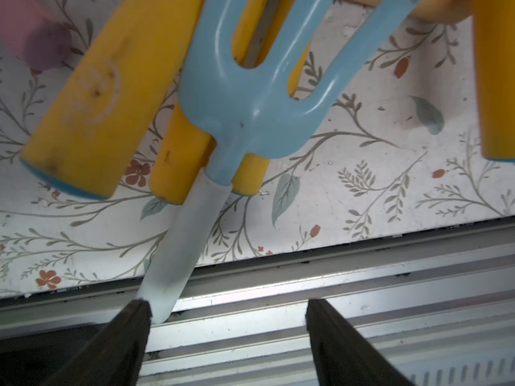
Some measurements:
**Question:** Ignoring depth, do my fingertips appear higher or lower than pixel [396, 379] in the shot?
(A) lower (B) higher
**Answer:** (B) higher

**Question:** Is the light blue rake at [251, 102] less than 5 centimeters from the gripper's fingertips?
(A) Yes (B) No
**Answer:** (B) No

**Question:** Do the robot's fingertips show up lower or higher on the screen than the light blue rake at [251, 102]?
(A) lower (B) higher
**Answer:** (A) lower

